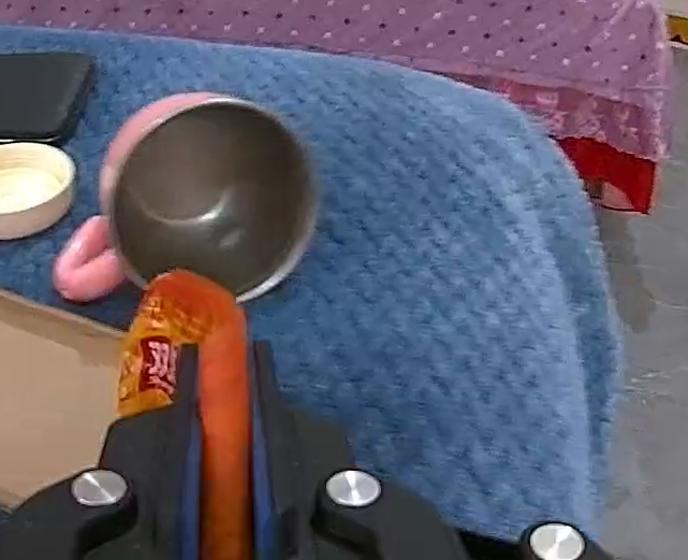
**Question:** does pixel x=573, y=345 sit closer to the lens than pixel x=11, y=450 does
A) No
B) Yes
**Answer:** A

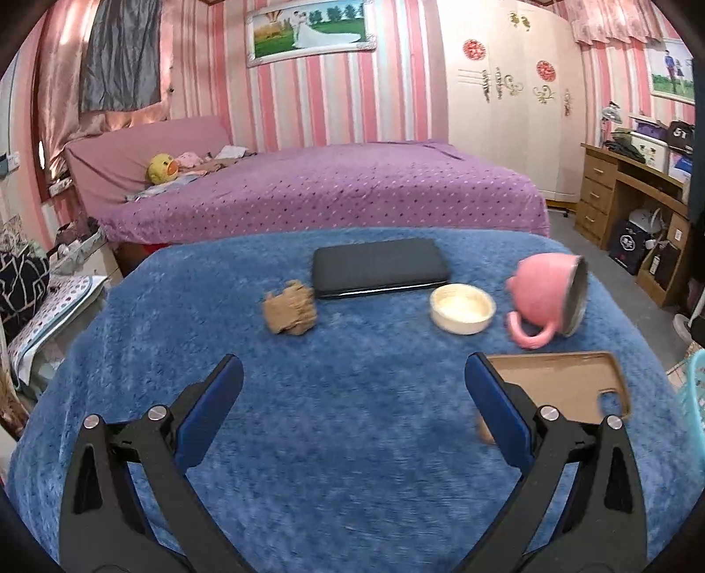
**Question:** does pixel x=547, y=373 sit closer to the lens than pixel x=470, y=258 does
A) Yes
B) No
**Answer:** A

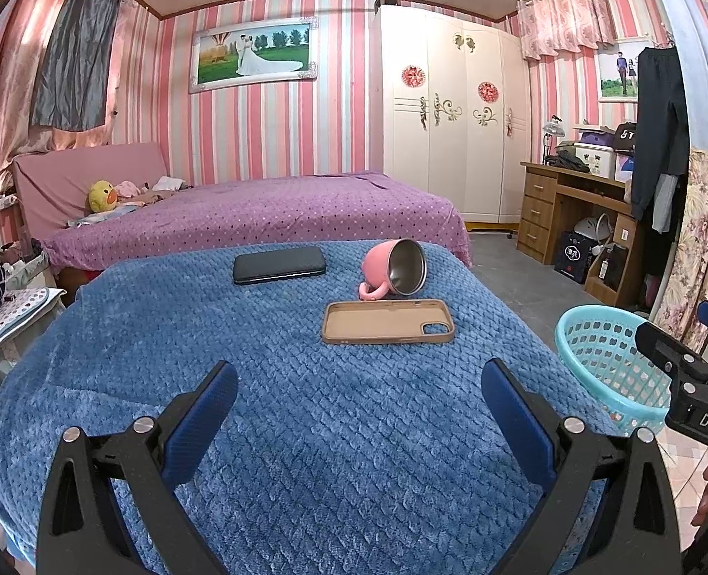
**Question:** does pixel x=558, y=273 sit closer to the lens than pixel x=317, y=138 does
A) No
B) Yes
**Answer:** B

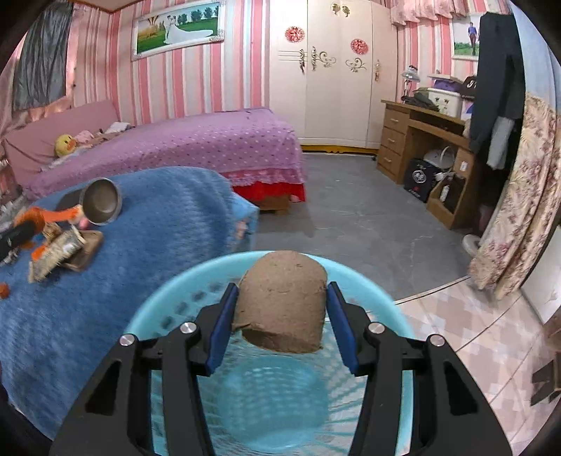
**Question:** does pixel x=135, y=107 sit closer to the lens than pixel x=302, y=395 does
A) Yes
B) No
**Answer:** B

